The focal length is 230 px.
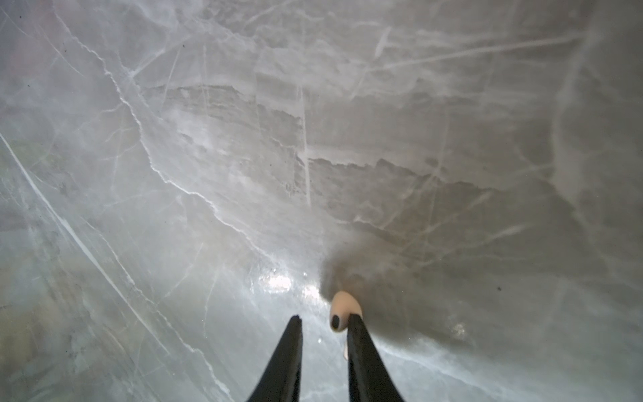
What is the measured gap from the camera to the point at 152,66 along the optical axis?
12.6cm

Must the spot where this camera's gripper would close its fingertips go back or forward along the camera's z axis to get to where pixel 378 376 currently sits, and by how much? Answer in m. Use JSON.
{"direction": "back", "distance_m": 0.031}

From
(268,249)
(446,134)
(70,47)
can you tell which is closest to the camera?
(446,134)

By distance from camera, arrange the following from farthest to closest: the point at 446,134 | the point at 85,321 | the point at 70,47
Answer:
the point at 85,321
the point at 70,47
the point at 446,134

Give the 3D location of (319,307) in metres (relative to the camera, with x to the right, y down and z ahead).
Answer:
(0.000, 0.050, 0.114)

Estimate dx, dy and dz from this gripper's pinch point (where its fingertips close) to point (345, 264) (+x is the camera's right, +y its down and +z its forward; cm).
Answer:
(1.1, -2.2, 1.2)

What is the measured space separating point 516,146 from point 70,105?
24.9cm

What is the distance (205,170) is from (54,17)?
0.470 feet

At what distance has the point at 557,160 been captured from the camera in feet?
0.262

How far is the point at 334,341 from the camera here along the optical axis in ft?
0.372

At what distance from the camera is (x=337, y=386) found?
0.380ft

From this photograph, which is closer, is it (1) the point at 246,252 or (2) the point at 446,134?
(2) the point at 446,134

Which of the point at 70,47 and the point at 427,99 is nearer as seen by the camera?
the point at 427,99

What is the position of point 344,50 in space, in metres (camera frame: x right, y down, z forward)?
(0.011, -0.060, 0.096)

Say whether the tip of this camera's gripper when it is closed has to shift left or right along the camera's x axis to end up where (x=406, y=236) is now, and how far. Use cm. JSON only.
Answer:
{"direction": "right", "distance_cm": 3.7}

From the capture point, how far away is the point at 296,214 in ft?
0.365

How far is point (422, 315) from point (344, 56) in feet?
0.362

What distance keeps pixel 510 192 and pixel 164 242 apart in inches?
7.02

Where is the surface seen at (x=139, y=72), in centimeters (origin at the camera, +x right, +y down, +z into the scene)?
(-10.4, -6.8, 12.9)

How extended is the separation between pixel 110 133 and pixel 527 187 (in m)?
0.219

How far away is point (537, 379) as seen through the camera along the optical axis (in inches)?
3.52

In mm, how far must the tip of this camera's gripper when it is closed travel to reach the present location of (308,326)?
25

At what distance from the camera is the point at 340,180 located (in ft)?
0.338

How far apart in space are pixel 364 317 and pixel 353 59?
0.354 ft

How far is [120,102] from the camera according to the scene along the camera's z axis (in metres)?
0.136

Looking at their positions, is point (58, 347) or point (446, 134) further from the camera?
point (58, 347)

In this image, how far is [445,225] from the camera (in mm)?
93
